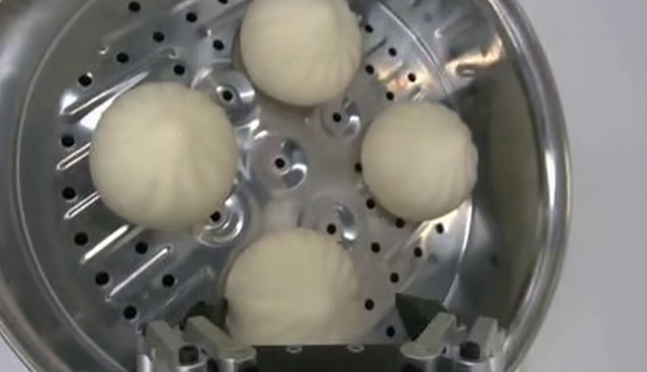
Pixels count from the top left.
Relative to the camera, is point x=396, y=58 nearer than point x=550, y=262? no
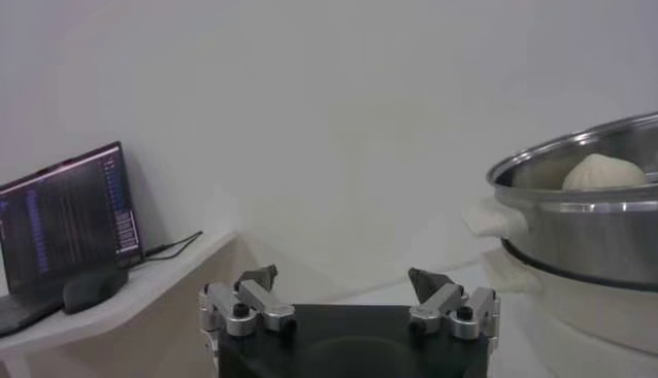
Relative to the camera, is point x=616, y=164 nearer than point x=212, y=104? yes
